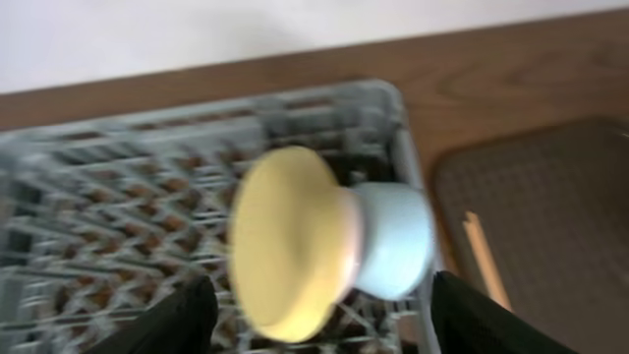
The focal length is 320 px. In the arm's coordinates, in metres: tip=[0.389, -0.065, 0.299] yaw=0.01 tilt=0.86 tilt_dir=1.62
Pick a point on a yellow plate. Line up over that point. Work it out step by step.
Yellow plate: pixel (289, 222)
Going straight down, the gripper lands at: (325, 304)
Offset right in the picture: about -0.030 m
Offset up in the picture: about 0.065 m
Picture right, in the arm's axes = (cos(yaw), sin(yaw)) = (cos(0.01), sin(0.01)) = (1.000, 0.010)
Picture up, in the arm's axes = (-sin(yaw), cos(yaw)) = (-0.010, 1.000)
Move = offset right * picture right + offset up * picture up = -0.030 * (1.000, 0.010) + 0.065 * (-0.010, 1.000) = (-0.031, 0.065) m
Target = tip + move = (0.389, -0.065) + (-0.031, 0.065) = (0.358, 0.000) m
Length of the move = sqrt((-0.031)^2 + 0.065^2) = 0.072 m
Lined up before moving (within 0.02 m)? 0.072 >= 0.02, so no
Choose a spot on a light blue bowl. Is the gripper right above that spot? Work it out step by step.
Light blue bowl: pixel (398, 241)
Going straight down, the gripper lands at: (325, 304)
Offset right in the picture: about 0.063 m
Offset up in the picture: about 0.051 m
Picture right, in the arm's axes = (cos(yaw), sin(yaw)) = (cos(0.01), sin(0.01)) = (1.000, 0.010)
Picture up, in the arm's axes = (-sin(yaw), cos(yaw)) = (-0.010, 1.000)
Move = offset right * picture right + offset up * picture up = 0.063 * (1.000, 0.010) + 0.051 * (-0.010, 1.000) = (0.062, 0.052) m
Target = tip + move = (0.389, -0.065) + (0.062, 0.052) = (0.451, -0.013) m
Length of the move = sqrt(0.062^2 + 0.052^2) = 0.081 m
Lined up (within 0.02 m)? 0.081 >= 0.02, so no
